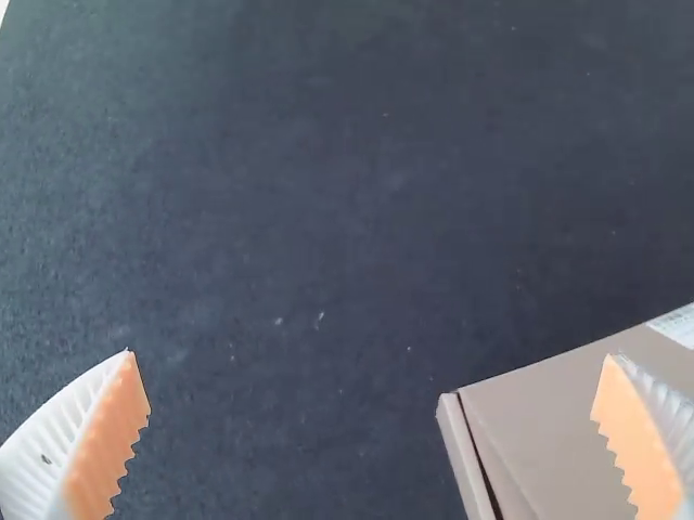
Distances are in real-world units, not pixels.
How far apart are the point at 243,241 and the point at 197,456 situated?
0.465 ft

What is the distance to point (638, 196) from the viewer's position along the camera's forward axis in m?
0.376

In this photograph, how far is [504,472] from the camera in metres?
0.229

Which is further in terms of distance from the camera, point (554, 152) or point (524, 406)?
point (554, 152)

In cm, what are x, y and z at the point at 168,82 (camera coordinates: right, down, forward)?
(-16.8, -15.4, 44.4)

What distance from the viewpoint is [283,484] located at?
319 millimetres

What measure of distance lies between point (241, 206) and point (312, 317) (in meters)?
0.095

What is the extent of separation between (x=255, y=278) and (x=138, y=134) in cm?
16.6

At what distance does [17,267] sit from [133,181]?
0.119 meters

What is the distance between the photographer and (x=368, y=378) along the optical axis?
1.117ft

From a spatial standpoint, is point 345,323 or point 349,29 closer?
point 345,323

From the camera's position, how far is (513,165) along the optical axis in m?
0.391

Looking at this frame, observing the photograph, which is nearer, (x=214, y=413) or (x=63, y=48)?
(x=214, y=413)

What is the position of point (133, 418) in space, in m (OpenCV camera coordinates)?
(-0.052, 0.032, 0.118)

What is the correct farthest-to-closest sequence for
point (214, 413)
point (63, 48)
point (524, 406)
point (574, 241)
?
point (63, 48) > point (574, 241) > point (214, 413) > point (524, 406)

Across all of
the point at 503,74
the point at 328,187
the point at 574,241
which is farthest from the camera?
the point at 503,74

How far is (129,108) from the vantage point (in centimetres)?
43.6

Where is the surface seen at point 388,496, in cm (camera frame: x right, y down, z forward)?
(0.8, 12.6, 31.4)

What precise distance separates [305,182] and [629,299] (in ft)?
0.742

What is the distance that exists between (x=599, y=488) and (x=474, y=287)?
0.163 meters

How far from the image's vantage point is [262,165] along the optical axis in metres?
0.403

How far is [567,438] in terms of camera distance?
23.2 centimetres

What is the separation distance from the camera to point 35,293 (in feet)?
1.237
